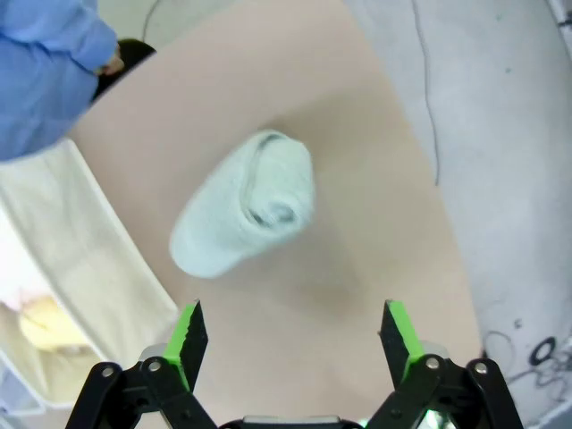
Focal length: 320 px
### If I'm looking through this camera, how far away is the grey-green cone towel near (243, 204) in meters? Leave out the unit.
0.15

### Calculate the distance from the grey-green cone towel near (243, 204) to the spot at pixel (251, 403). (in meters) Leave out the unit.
0.43

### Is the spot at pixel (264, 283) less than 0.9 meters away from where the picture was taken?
yes

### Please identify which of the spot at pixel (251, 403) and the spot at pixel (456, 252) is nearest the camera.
spot at pixel (456, 252)

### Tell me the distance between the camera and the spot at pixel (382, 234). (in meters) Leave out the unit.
0.36

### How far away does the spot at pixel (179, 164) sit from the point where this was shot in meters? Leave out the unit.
0.34

